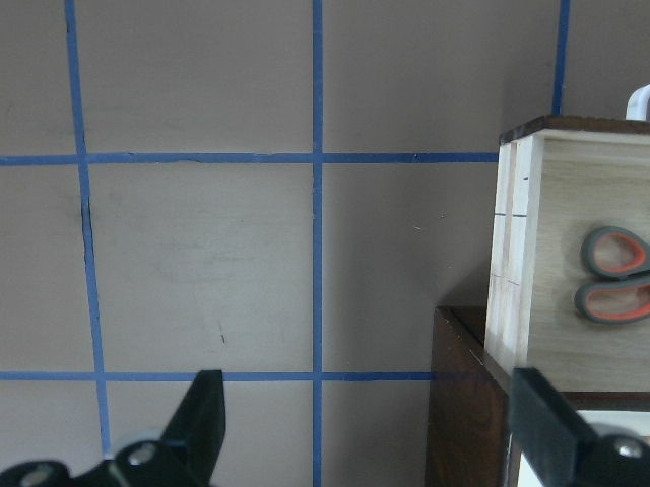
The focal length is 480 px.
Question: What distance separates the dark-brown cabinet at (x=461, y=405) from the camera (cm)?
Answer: 42.4 cm.

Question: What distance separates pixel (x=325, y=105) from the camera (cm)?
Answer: 47.4 cm.

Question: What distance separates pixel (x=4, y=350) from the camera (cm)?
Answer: 52.4 cm.

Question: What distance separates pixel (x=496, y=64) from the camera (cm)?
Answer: 46.6 cm.

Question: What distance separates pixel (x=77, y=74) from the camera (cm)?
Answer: 46.8 cm.

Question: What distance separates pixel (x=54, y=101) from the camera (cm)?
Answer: 47.2 cm.

